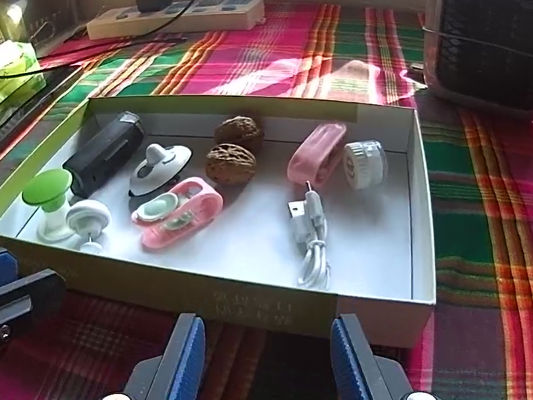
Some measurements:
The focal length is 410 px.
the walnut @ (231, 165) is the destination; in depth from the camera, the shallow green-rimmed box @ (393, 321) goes farther
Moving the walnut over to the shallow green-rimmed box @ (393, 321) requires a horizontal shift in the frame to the right.
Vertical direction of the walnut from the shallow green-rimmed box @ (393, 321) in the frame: up
